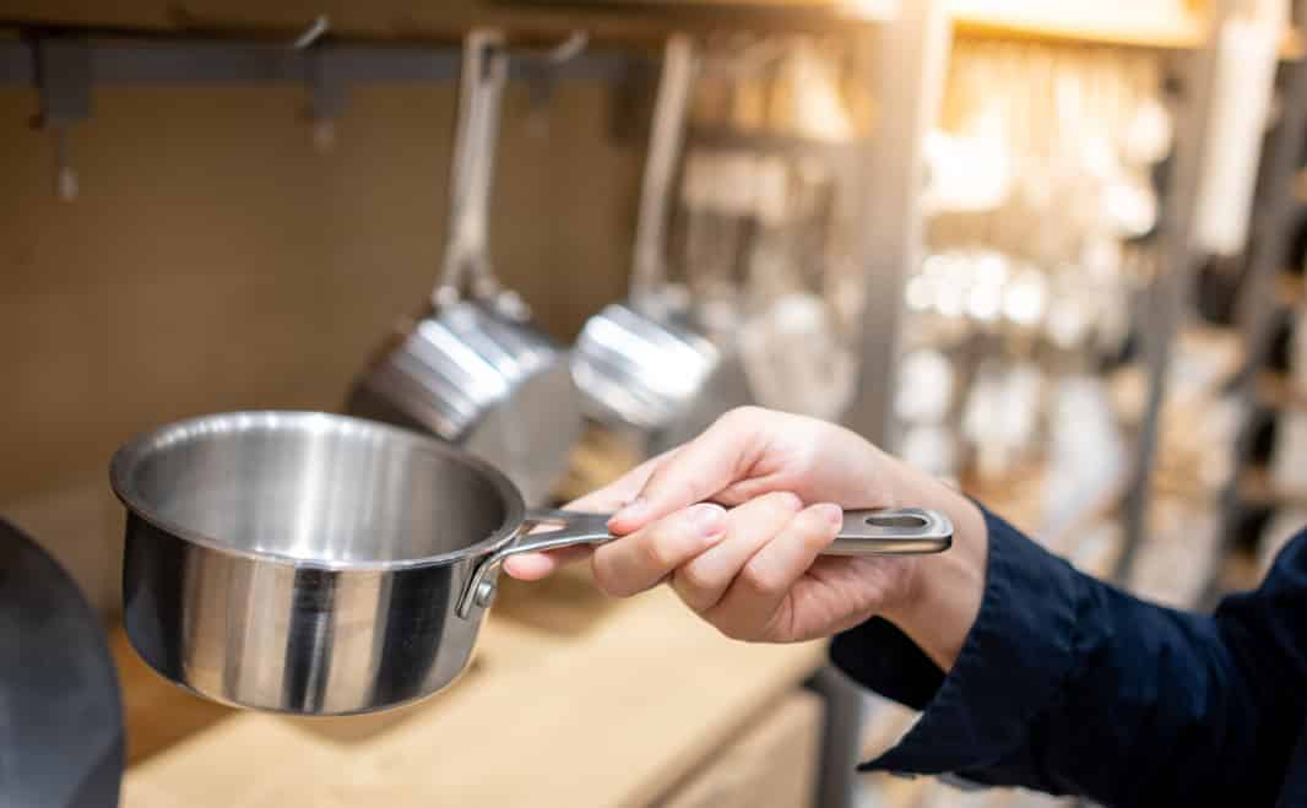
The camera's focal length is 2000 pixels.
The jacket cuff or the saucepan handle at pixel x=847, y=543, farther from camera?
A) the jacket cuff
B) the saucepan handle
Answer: A) the jacket cuff
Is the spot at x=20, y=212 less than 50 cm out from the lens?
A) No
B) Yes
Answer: A) No
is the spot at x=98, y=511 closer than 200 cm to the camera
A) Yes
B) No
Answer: A) Yes
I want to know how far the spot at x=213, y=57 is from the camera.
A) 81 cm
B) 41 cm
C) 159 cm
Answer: A) 81 cm
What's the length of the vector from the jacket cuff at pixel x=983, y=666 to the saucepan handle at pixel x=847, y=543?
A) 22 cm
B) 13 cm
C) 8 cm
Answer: B) 13 cm
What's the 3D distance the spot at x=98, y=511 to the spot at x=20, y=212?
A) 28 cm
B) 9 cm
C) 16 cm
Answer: C) 16 cm
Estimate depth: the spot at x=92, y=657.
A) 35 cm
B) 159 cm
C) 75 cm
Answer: C) 75 cm
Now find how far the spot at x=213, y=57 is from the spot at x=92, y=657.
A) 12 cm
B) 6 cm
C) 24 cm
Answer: C) 24 cm
